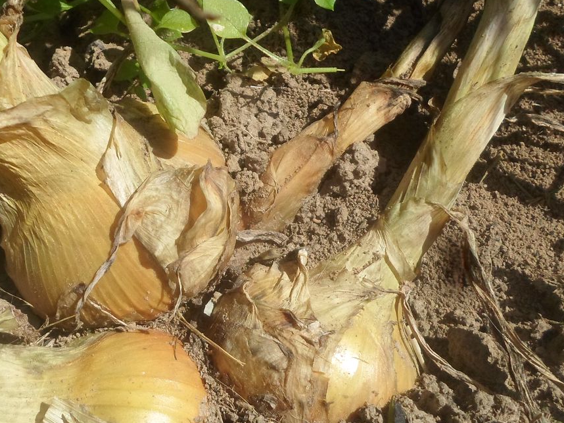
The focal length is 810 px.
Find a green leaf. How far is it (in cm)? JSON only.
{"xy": [167, 77], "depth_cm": 28.5}
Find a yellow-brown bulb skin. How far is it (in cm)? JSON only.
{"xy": [309, 345], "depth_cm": 27.3}
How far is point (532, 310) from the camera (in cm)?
30.9
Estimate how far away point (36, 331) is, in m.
0.302
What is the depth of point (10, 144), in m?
0.265
